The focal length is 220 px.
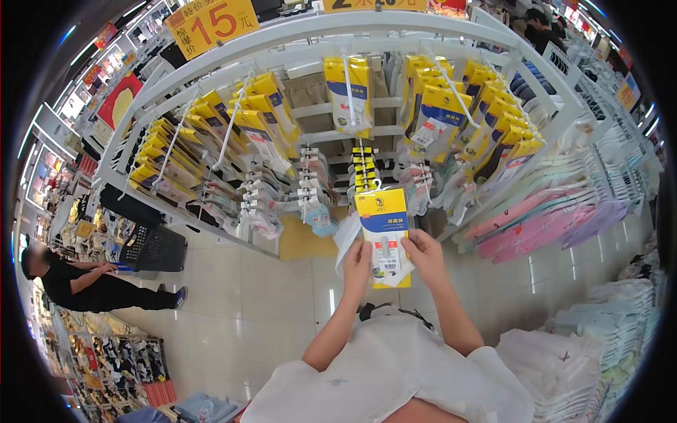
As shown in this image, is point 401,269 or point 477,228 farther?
point 477,228

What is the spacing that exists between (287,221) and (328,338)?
131.4cm

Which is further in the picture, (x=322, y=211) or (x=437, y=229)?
(x=437, y=229)

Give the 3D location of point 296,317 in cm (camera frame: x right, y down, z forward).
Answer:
(-36.0, 75.9, 152.4)

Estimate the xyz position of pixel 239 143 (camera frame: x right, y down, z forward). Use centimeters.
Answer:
(-30.2, -22.3, 55.4)

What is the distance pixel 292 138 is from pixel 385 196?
323 millimetres

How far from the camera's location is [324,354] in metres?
0.38

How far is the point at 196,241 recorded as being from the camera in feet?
5.89

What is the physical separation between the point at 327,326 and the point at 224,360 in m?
1.75

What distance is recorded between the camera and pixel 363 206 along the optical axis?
0.40m

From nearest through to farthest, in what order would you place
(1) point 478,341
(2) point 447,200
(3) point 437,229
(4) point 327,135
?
(1) point 478,341 < (4) point 327,135 < (2) point 447,200 < (3) point 437,229

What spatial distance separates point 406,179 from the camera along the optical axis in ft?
2.22

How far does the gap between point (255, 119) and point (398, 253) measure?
387mm

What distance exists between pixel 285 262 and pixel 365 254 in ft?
4.25

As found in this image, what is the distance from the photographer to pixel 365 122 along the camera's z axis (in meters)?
0.50

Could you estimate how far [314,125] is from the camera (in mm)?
831

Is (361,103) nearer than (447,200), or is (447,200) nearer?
(361,103)

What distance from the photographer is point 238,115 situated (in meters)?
0.35

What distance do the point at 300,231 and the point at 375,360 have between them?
4.480ft

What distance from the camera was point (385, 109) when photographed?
0.68 metres

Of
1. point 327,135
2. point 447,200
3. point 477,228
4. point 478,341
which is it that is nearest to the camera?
point 478,341

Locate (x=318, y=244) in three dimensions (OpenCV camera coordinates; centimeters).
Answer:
(-18.0, 17.9, 156.5)

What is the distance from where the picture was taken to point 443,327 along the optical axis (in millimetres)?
393
